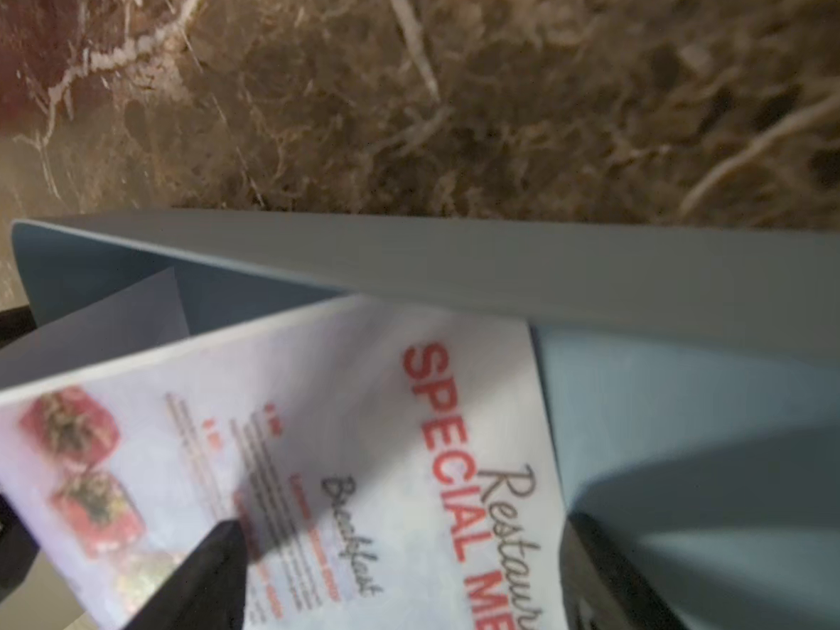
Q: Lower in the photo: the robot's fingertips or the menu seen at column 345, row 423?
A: In the photo, the robot's fingertips appear lower than the menu seen at column 345, row 423.
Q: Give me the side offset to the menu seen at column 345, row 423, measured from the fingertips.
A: Looks like 1.1 centimeters left.
